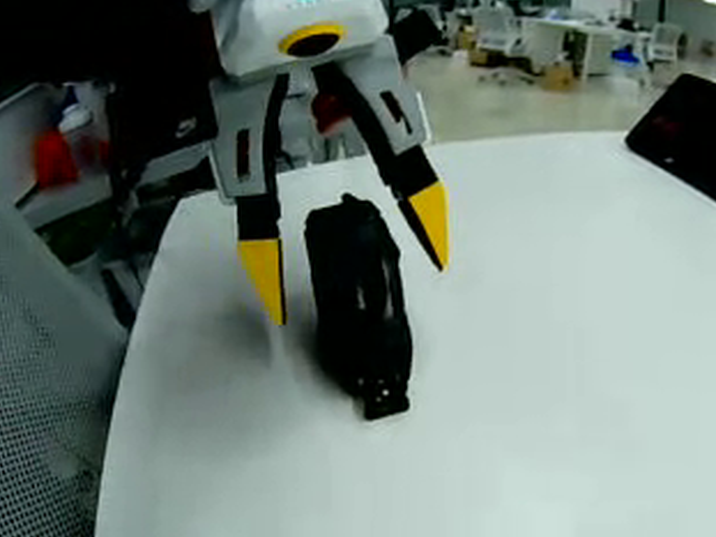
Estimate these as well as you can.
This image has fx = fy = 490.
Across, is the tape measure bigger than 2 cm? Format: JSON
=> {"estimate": true}
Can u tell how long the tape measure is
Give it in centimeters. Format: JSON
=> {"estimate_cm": 12.6}
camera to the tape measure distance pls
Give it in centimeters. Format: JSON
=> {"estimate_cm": 24.0}
